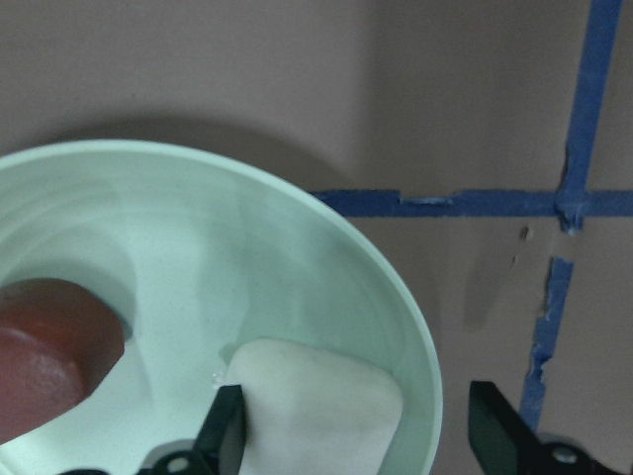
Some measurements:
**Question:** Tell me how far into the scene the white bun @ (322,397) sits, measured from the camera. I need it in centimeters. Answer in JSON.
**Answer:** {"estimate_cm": 15.0}

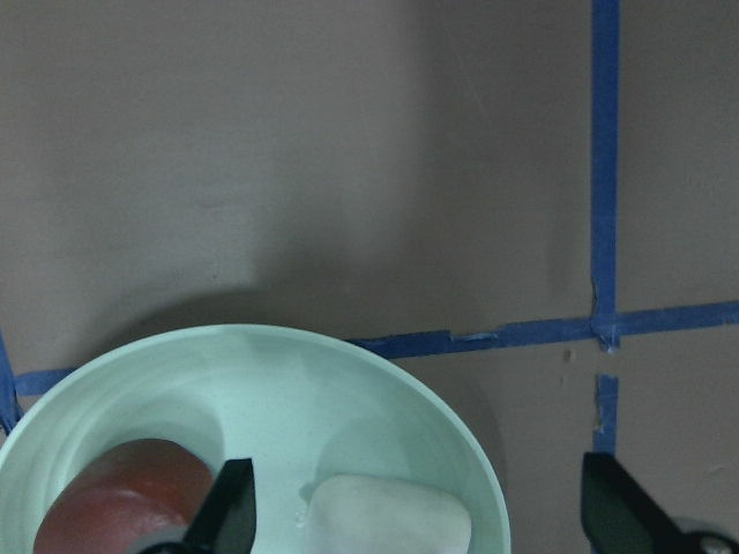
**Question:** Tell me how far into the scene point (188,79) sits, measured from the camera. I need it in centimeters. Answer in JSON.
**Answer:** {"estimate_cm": 18.6}

